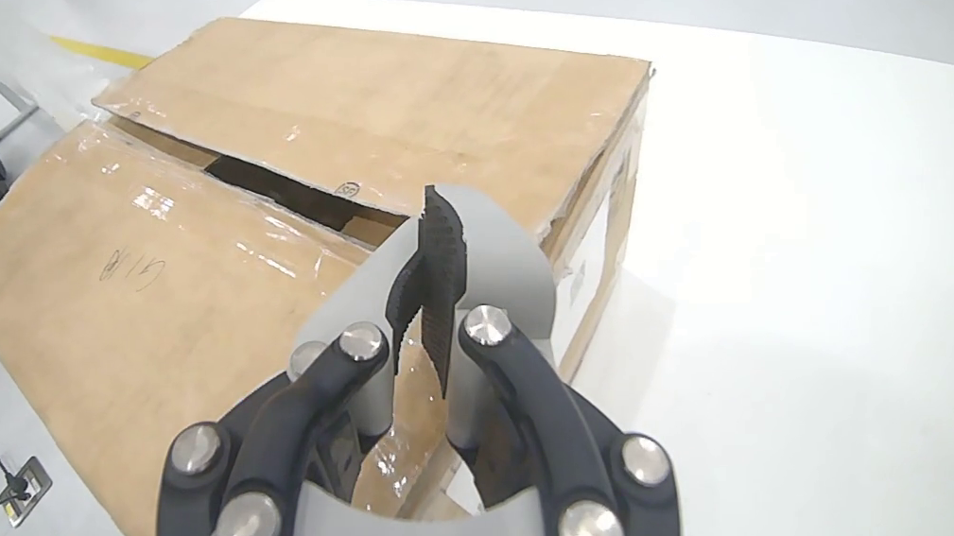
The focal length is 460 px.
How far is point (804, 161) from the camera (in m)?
0.320
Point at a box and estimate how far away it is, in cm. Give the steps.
Position in the image: (147, 275)
Edges: (7, 368), (647, 85)
Apparent size = √((647 - 7)² + (368 - 85)²) = 700 px
True size ≈ 29.4 cm
Depth = focal length · true size / apparent size = 460 · 29.4 / 700 = 19.3 cm
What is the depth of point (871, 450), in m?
0.215
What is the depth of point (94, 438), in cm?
15.3
